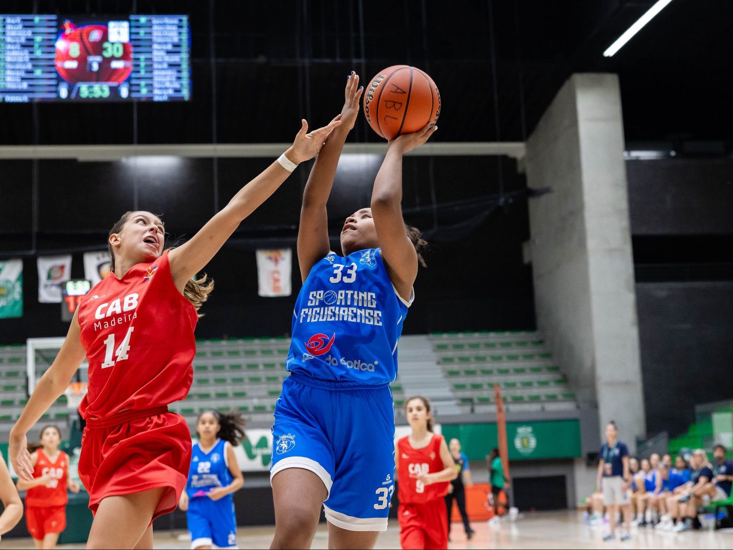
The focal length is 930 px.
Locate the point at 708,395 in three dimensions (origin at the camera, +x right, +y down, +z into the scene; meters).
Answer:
(7.97, 2.80, 21.48)

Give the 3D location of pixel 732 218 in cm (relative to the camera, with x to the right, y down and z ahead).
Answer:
(873, -136, 2200)

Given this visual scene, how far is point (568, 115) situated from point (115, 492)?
19185 millimetres

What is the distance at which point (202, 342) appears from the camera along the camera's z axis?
23.6 metres

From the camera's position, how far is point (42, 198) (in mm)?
23459

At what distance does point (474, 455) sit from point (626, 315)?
4.48 meters

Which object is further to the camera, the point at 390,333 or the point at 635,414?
the point at 635,414

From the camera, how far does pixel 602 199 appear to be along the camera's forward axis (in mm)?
20304

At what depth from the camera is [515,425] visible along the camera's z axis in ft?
66.0

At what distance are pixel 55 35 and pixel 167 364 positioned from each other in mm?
13024

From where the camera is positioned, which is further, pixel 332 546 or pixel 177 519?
pixel 177 519

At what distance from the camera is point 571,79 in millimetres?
20731

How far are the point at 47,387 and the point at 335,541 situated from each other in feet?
4.30

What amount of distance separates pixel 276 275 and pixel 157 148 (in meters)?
5.80

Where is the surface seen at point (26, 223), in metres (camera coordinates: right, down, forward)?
(-8.45, -1.28, 23.54)

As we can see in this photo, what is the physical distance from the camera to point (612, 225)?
66.5 ft

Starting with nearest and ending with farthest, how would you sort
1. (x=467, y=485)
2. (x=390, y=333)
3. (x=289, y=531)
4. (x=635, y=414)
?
1. (x=289, y=531)
2. (x=390, y=333)
3. (x=467, y=485)
4. (x=635, y=414)

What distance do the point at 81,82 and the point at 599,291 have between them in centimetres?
1142

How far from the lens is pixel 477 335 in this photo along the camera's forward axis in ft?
79.0

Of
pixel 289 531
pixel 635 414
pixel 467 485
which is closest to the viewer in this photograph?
pixel 289 531

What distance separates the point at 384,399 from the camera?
362 cm

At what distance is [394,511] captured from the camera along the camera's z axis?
20225mm

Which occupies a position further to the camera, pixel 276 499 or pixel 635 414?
pixel 635 414
